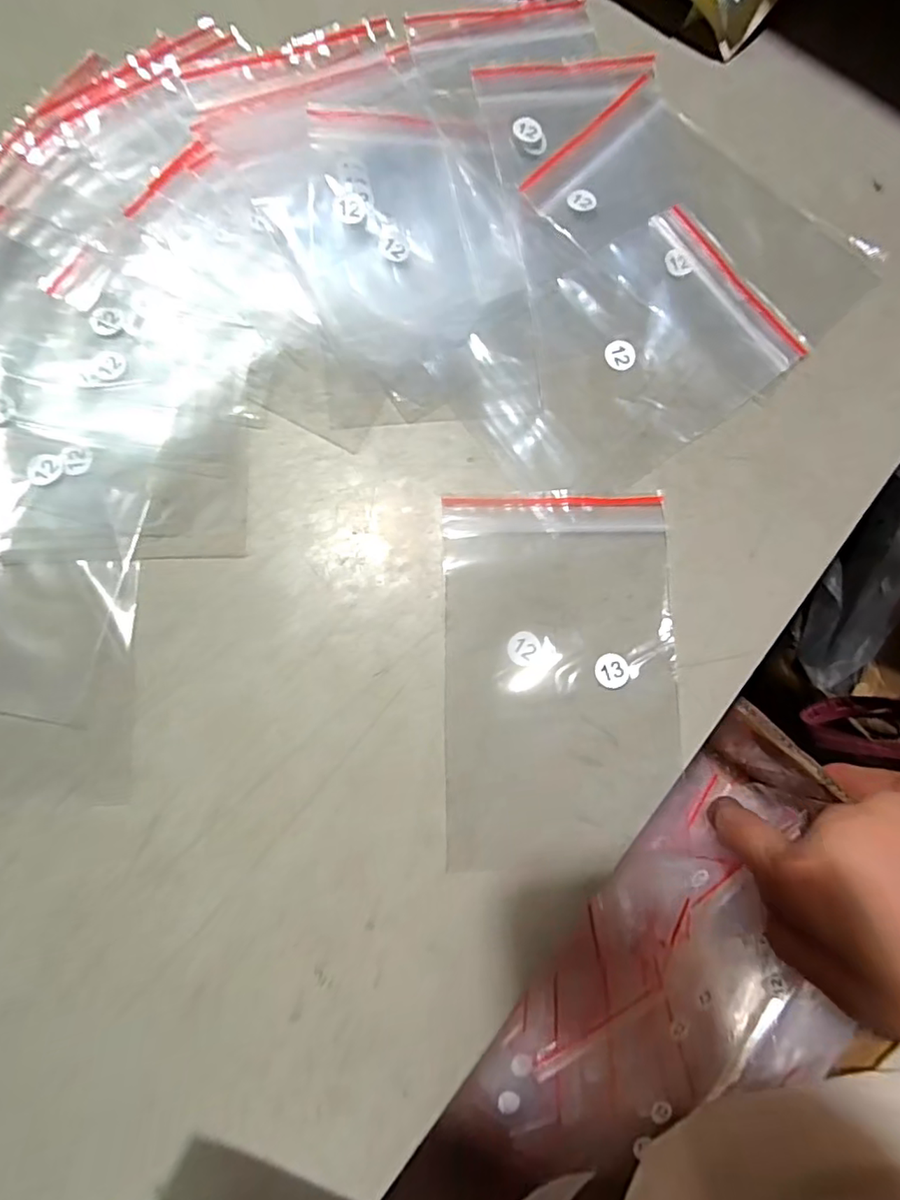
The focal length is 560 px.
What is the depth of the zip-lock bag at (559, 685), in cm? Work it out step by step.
Edges: (550, 496), (552, 865)
Physical size ≈ 10.8 cm
Apparent size = √((552 − 550)² + (865 − 496)²) = 369 px
Distance from the camera = focal length × physical size ÷ apparent size = 560 × 10.8 ÷ 369 = 16.4 cm
